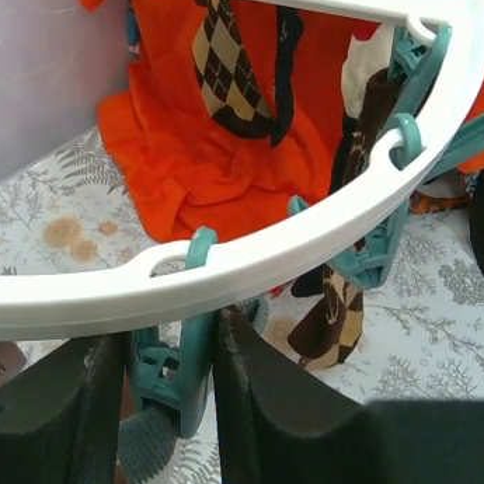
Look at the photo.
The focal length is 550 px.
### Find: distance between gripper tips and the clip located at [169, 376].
~2.9 cm

